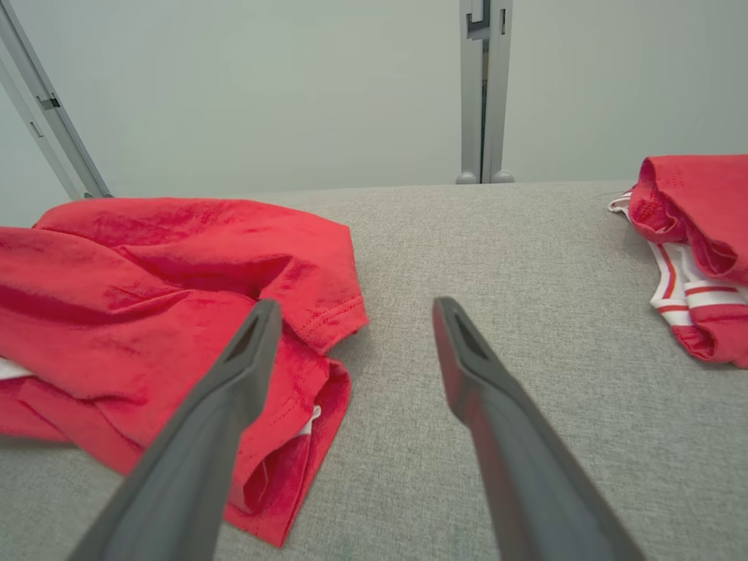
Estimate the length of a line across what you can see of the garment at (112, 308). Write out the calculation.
Physical span ≈ 17.3 cm
Opposite edges: (62, 441), (154, 198)
Span in pixels = √((154 − 62)² + (441 − 198)²) = 260 px
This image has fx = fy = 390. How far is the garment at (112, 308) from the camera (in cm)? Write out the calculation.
Depth = focal length × physical span ÷ span in pixels = 390 × 17.3 ÷ 260 = 25.9 cm
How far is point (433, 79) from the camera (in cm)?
67.8
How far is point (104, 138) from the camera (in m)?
0.972
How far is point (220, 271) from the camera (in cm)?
25.1
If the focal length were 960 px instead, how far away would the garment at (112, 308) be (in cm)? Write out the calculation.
Depth = focal length × physical span ÷ span in pixels = 960 × 17.3 ÷ 260 = 63.9 cm
